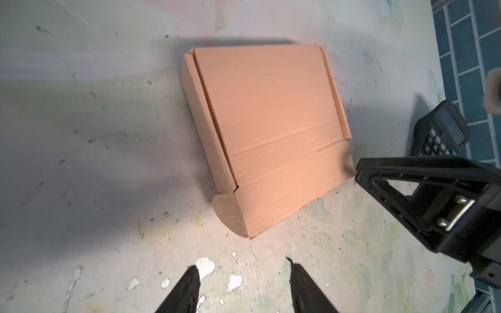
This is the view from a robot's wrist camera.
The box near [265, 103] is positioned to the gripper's right.
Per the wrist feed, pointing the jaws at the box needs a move up.
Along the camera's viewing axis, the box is 152 mm out.
